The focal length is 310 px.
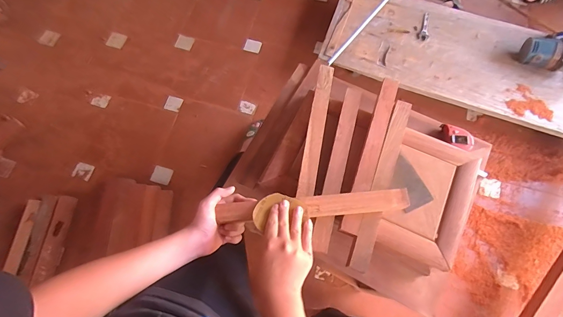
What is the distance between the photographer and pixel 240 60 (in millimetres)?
1358

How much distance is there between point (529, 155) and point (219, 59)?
129.1 cm

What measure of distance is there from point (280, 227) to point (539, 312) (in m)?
0.951

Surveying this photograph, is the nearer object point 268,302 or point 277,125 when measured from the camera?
point 268,302

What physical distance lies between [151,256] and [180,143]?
83.7 centimetres

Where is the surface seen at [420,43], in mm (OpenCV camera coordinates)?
(562, -468, 1278)

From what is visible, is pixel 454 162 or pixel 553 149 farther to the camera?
pixel 553 149

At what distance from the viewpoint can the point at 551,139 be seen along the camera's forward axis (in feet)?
4.099

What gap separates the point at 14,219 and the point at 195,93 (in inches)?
33.97

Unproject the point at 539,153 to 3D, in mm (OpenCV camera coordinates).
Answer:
(987, -19, 1222)

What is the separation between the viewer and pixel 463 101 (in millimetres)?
1195

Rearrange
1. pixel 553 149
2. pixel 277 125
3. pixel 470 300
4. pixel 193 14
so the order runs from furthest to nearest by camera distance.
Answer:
pixel 193 14, pixel 553 149, pixel 470 300, pixel 277 125

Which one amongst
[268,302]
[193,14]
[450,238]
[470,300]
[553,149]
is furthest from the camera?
[193,14]

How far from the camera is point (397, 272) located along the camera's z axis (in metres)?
0.592

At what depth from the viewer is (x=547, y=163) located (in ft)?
3.975

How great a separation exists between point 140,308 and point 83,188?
36.65 inches

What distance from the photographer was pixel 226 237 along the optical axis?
1.822 ft

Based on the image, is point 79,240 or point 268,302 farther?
point 79,240

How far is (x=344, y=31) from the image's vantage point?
128.6cm

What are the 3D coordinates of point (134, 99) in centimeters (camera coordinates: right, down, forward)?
(-60.6, -24.3, 126.6)

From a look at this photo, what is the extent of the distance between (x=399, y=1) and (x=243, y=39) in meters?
0.706

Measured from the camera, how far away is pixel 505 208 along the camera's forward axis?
3.792 ft

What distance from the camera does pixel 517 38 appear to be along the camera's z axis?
1.269 meters
